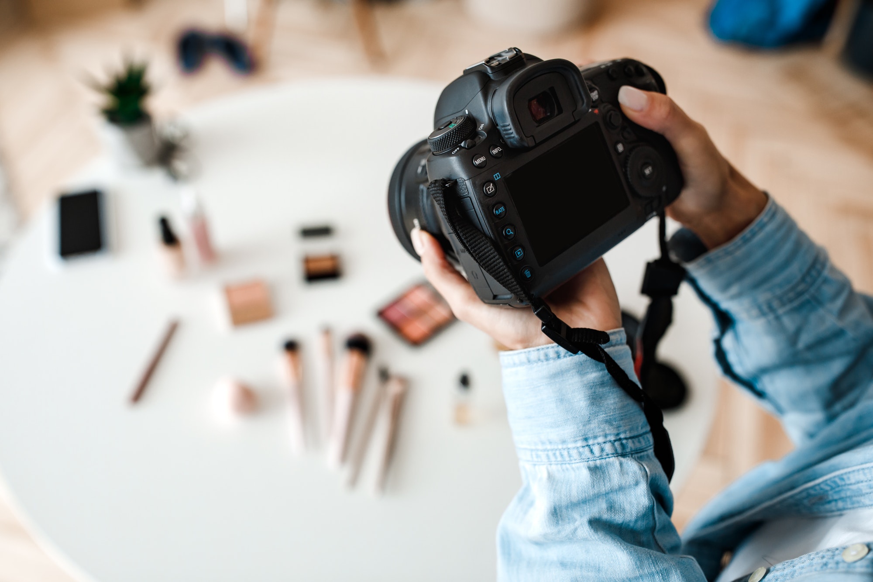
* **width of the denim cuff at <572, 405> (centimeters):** 9.0
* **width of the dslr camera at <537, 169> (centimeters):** 14.5
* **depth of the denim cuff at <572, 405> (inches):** 20.7
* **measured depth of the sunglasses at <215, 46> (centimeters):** 162.3
